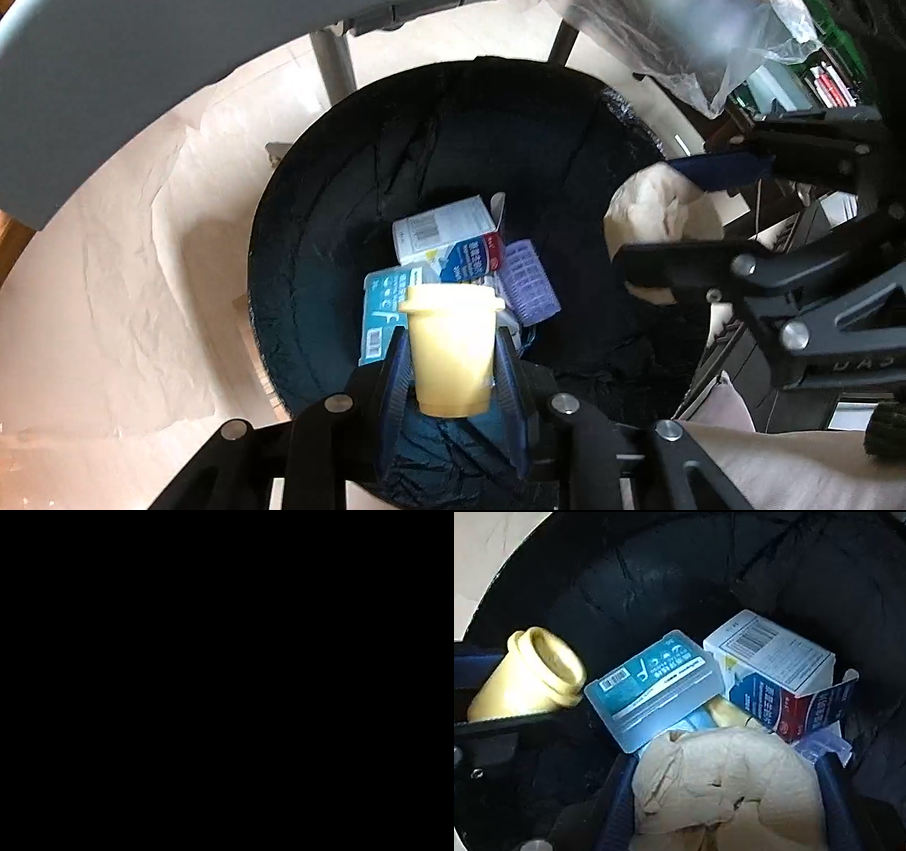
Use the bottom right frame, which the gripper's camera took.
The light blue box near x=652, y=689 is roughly 52 millimetres across.
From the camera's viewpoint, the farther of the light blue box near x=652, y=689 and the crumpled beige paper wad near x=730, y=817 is the light blue box.
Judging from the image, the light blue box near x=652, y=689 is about 81 millimetres long.
